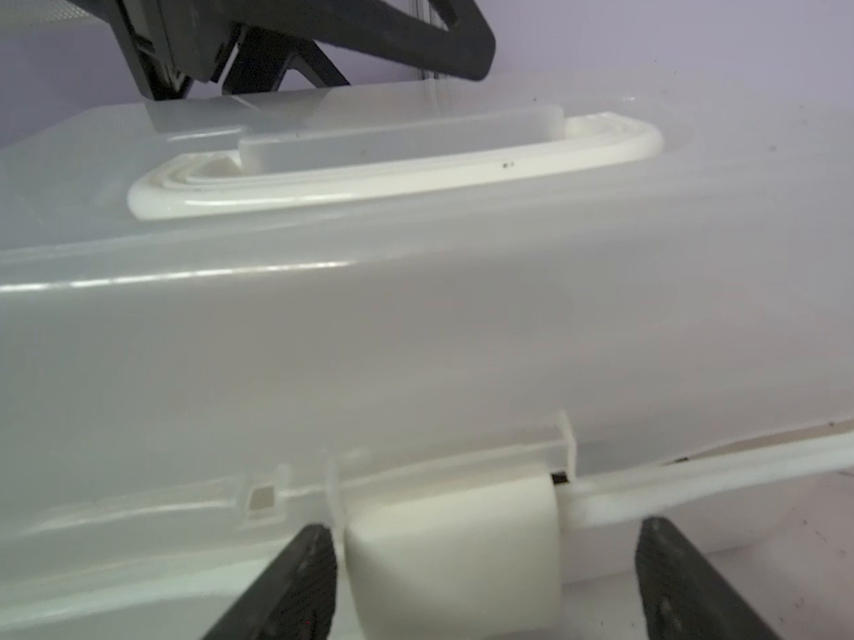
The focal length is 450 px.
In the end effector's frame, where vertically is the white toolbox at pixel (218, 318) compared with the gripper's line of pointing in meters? 0.050 m up
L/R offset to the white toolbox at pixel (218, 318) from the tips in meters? 0.045 m left
